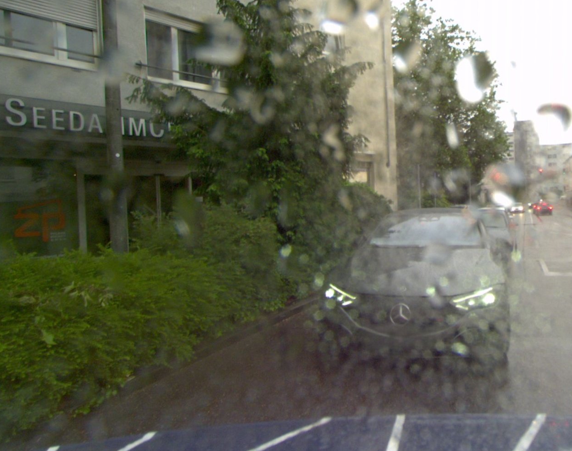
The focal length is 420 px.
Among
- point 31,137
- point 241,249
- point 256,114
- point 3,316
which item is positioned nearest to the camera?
point 3,316

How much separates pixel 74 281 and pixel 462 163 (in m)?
23.1

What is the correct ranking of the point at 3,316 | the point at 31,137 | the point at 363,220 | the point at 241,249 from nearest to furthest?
1. the point at 3,316
2. the point at 241,249
3. the point at 31,137
4. the point at 363,220

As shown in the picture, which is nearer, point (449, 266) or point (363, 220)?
point (449, 266)

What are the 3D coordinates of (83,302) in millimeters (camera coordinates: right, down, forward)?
(-1632, 652, 4280)

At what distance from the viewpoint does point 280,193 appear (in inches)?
264

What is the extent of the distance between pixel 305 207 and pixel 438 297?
3967 millimetres

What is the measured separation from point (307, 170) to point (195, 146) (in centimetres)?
194

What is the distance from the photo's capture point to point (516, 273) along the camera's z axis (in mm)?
8852

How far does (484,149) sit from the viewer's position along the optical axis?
25.0 metres

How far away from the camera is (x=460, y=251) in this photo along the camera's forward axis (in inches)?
196

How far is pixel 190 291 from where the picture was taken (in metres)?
4.95

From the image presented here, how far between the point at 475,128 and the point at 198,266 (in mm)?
28954

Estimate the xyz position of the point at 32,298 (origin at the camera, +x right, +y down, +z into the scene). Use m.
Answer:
(-1.97, 0.59, 4.21)

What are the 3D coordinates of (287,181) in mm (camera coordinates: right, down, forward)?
(118, -699, 6853)

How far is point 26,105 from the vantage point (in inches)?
345

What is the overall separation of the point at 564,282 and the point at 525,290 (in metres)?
1.33

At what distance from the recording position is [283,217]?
6876 mm

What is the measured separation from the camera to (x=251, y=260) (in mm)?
5840

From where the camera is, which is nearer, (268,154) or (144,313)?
(144,313)

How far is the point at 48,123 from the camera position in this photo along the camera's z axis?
28.3 feet

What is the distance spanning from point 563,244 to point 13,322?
632 inches

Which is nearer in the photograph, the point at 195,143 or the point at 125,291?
the point at 125,291
